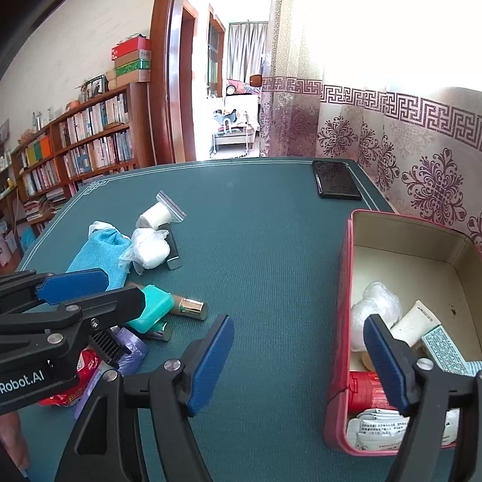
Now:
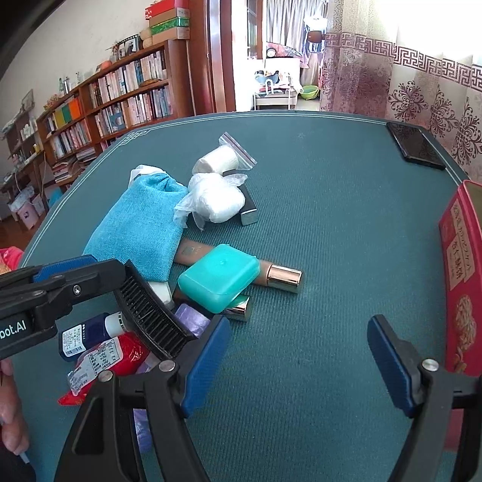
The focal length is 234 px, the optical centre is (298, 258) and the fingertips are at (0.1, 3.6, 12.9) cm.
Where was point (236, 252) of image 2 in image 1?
[156, 290]
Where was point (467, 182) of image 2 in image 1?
[357, 212]
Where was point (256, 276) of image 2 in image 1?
[171, 307]
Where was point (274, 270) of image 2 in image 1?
[184, 302]
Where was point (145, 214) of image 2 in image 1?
[98, 263]
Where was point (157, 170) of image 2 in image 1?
[108, 225]
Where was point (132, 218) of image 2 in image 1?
[89, 266]
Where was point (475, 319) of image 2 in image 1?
[341, 336]
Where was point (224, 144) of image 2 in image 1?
[160, 201]
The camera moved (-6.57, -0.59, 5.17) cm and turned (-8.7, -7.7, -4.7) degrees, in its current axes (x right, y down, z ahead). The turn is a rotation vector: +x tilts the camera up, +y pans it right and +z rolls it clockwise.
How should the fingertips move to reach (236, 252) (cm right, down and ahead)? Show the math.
In image 1: (156, 290)
Lens distortion: too large to triangulate
Depth ~ 16.2 cm
Right of the camera = (x - centre x) * depth / focal length = (236 - 298) * 16.2 / 234 = -4.3 cm
Down from the camera = (y - centre y) * depth / focal length = (252 - 258) * 16.2 / 234 = -0.4 cm
Offset = (right, down, depth) - fingertips = (-4.3, -0.4, 16.2) - (0.1, 3.6, 12.9) = (-4.4, -4.0, 3.3) cm
Between the fingers? no
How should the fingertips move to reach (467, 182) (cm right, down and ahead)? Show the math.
In image 1: (357, 212)
Lens distortion: too large to triangulate
Depth ~ 18.5 cm
Right of the camera ~ 17.5 cm
Down from the camera ~ -7.8 cm
Offset = (right, down, depth) - fingertips = (17.5, -7.8, 18.5) - (0.1, 3.6, 12.9) = (17.4, -11.4, 5.6) cm
Between the fingers? no
